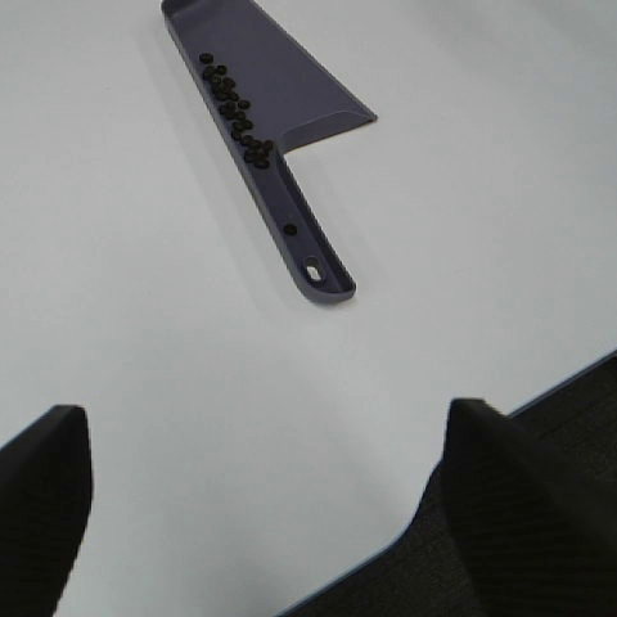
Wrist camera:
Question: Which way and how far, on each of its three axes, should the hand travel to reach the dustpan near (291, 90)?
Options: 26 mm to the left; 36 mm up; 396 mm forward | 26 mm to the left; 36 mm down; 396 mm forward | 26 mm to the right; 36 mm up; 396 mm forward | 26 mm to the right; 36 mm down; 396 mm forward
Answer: 26 mm to the right; 36 mm up; 396 mm forward

